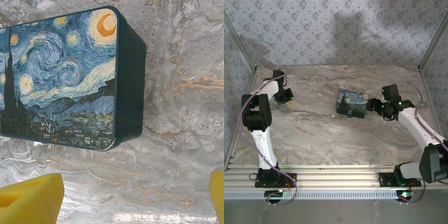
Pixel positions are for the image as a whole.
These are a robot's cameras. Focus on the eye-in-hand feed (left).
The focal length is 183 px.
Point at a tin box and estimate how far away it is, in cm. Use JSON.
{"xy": [54, 77], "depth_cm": 18.2}
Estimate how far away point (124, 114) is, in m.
0.17
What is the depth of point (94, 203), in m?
0.25
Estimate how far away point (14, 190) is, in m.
0.07
